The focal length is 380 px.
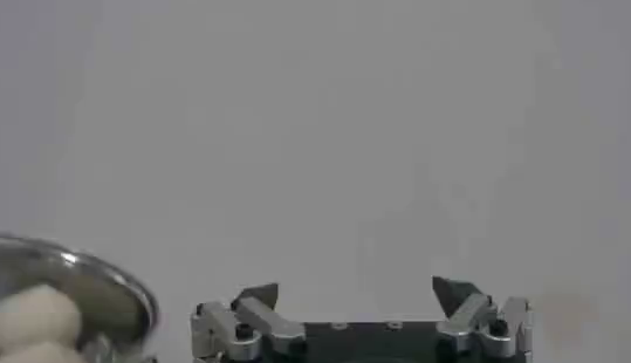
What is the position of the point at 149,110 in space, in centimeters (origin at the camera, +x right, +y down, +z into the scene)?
(-28.2, -12.0, 67.3)

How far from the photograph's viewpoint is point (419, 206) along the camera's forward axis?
0.49 m

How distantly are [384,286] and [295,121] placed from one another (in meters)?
0.27

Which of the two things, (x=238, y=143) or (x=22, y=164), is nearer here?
(x=238, y=143)

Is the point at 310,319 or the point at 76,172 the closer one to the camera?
the point at 310,319

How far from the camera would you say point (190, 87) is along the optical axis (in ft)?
2.12

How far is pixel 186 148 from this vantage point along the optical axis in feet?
2.10

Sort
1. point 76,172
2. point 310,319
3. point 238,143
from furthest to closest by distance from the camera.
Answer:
point 76,172 > point 238,143 > point 310,319

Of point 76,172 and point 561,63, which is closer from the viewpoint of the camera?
point 561,63

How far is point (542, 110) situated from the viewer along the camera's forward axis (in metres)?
0.45

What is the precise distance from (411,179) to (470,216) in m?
0.09

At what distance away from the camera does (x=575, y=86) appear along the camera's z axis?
1.449 ft

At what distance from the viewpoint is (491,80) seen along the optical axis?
0.47m

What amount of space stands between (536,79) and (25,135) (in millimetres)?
861

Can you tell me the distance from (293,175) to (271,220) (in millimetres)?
76

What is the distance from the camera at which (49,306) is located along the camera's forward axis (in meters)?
0.38

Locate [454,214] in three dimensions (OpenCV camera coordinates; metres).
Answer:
(0.177, 0.042, 0.473)

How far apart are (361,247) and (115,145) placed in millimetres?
470

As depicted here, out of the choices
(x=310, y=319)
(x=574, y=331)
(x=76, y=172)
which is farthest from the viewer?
(x=76, y=172)

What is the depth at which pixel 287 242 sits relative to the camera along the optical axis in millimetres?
553

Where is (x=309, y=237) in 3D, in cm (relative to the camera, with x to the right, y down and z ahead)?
(-0.7, 7.9, 53.9)

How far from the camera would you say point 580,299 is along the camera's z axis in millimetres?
421

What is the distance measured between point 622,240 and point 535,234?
93mm
